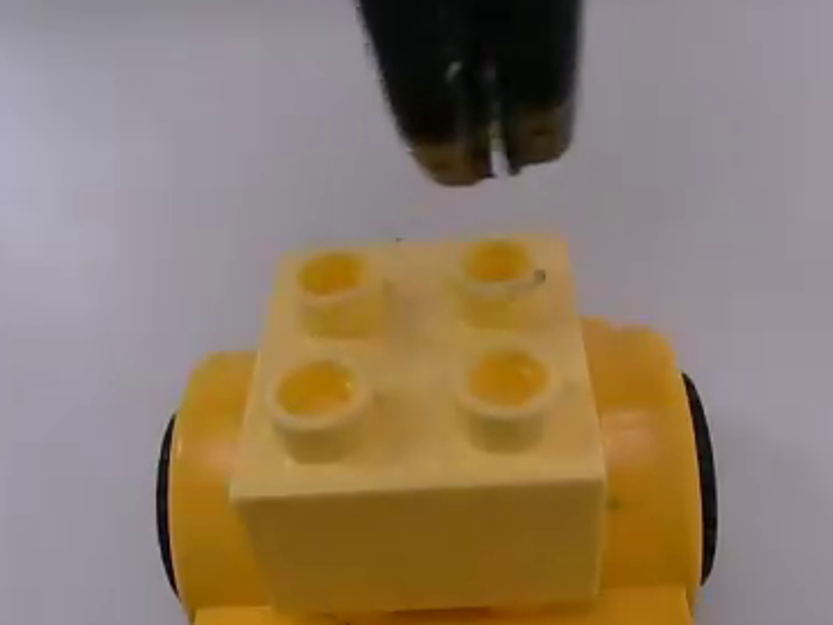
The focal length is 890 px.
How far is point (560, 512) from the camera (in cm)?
8.1
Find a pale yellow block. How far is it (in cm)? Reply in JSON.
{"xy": [431, 531], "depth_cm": 8.2}
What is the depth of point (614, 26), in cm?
22.0
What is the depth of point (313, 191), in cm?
18.0
